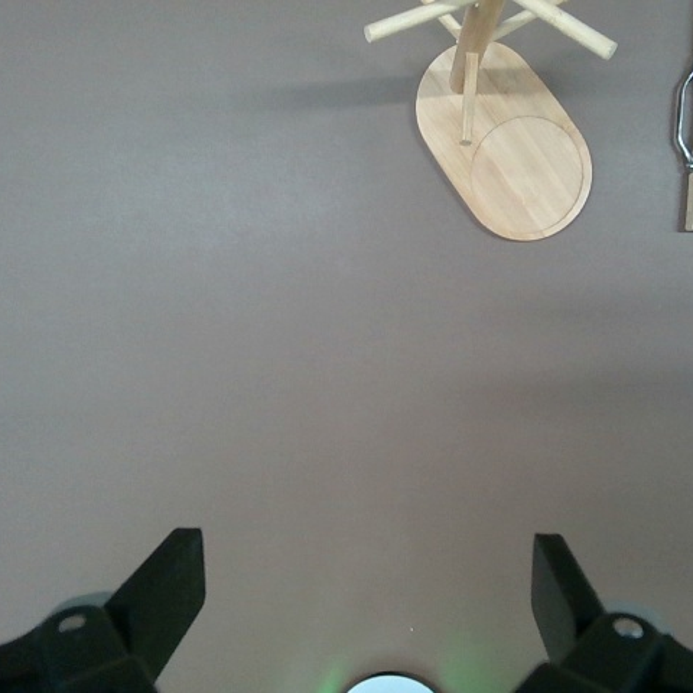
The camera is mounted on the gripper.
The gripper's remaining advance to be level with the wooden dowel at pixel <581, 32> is 18.0 cm.
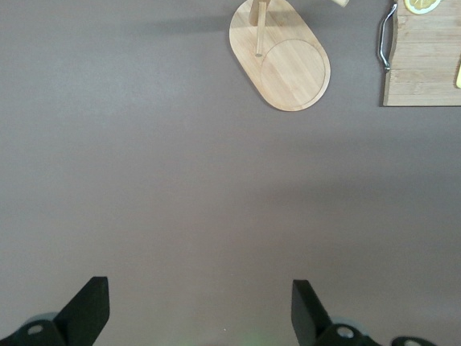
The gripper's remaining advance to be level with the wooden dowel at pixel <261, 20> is 28.2 cm.
